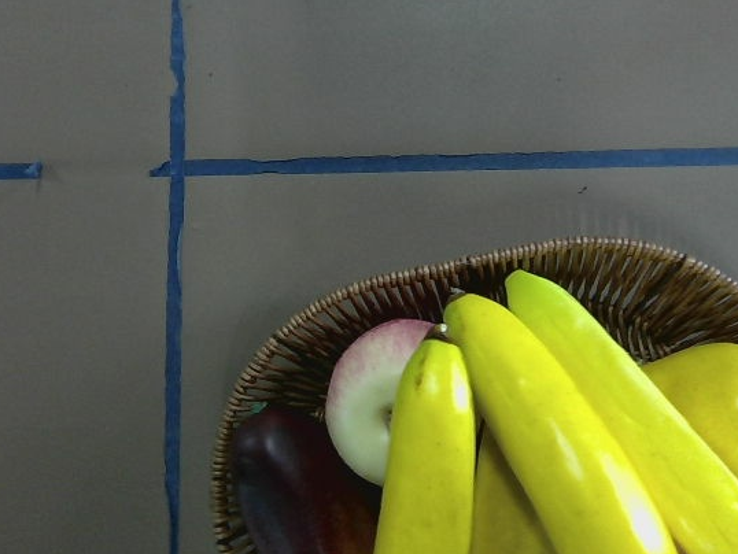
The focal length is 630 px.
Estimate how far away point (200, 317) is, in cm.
38.5
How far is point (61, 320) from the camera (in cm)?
39.4
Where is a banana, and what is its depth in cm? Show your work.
Pixel: (594, 506)
Edge pixels: (509, 463), (597, 415)
Span in the image = sqrt((597 - 509)^2 + (463 - 415)^2) = 100 px
Real span ≈ 4.1 cm
Distance from the camera = focal length * real span / span in the image = 630 * 4.1 / 100 = 25.8 cm
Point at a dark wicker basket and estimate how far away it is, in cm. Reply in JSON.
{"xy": [659, 299], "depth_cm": 33.8}
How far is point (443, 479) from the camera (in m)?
0.251
